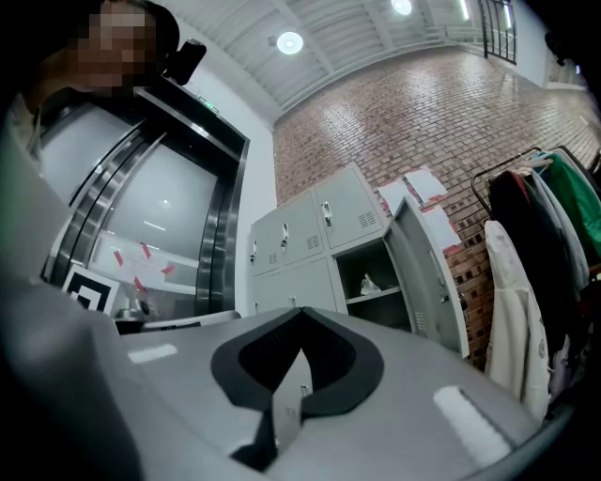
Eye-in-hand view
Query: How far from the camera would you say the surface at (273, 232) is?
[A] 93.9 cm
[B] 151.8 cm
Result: A
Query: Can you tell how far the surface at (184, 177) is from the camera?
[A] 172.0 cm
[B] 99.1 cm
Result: B
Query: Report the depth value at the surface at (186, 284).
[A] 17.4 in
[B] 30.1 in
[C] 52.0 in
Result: B
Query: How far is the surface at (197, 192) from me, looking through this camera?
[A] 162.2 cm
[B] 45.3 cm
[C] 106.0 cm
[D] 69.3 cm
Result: C
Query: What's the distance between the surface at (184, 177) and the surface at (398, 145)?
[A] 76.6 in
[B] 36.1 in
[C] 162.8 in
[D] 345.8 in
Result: A
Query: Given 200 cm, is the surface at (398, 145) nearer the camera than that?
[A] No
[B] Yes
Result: B
